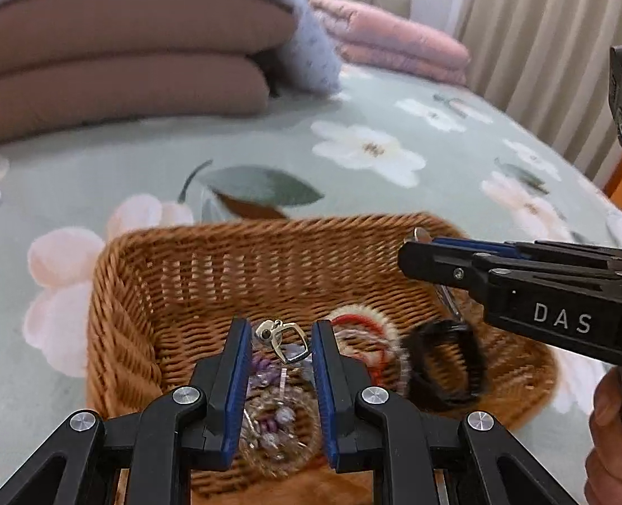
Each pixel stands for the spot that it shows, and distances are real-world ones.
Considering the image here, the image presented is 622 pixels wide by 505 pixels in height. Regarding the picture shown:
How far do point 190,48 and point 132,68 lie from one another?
0.09m

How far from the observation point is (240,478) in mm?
155

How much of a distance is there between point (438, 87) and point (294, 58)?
799 mm

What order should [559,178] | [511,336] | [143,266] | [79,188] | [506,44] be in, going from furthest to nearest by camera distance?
[506,44] > [559,178] > [79,188] > [511,336] > [143,266]

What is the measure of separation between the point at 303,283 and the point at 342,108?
1.640 ft

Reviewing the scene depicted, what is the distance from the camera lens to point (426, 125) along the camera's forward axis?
0.69 meters

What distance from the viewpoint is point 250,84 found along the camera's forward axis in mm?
488

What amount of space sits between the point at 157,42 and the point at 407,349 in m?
0.48

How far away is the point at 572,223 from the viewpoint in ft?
1.77

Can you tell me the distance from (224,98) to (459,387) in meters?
0.48

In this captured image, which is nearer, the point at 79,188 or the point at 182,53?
the point at 79,188

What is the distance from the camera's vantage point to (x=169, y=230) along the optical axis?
20.6 centimetres

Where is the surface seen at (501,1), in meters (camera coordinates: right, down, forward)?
(1.114, -1.384, 1.336)

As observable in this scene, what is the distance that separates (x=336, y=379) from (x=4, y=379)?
23.0 centimetres

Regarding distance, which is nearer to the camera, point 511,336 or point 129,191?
point 511,336

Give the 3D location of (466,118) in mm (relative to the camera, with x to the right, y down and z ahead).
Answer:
(449, -374, 861)

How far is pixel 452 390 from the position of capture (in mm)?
221

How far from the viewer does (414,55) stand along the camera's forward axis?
3.606 feet

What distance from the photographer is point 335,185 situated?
410 millimetres

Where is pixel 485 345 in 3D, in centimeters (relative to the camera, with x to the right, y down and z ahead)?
(14.0, 7.4, 24.3)

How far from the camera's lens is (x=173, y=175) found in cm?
35.8

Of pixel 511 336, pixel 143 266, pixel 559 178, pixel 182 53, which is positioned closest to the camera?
pixel 143 266
